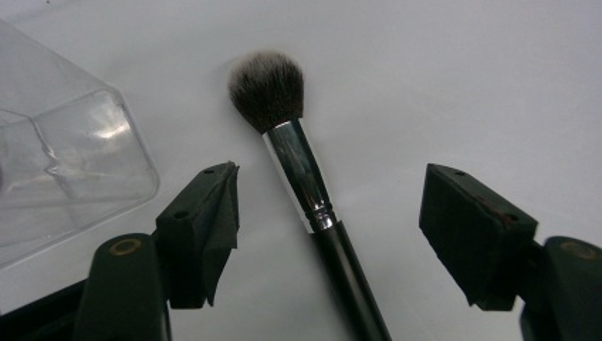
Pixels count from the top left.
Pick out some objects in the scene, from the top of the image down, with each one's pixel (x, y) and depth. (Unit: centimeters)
black makeup brush: [267, 87]; 13.4 cm
clear plastic container: [73, 158]; 14.8 cm

